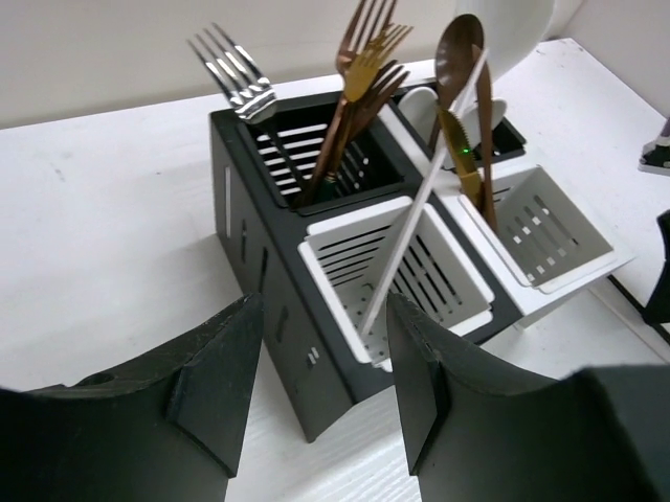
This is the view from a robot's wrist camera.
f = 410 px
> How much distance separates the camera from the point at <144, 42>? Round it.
37 cm.
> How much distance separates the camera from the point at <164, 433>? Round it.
7 cm.
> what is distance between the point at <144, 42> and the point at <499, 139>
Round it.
32 cm.
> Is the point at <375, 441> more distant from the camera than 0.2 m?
Yes.
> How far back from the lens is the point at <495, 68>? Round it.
30 cm.
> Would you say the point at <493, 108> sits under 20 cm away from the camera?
No.
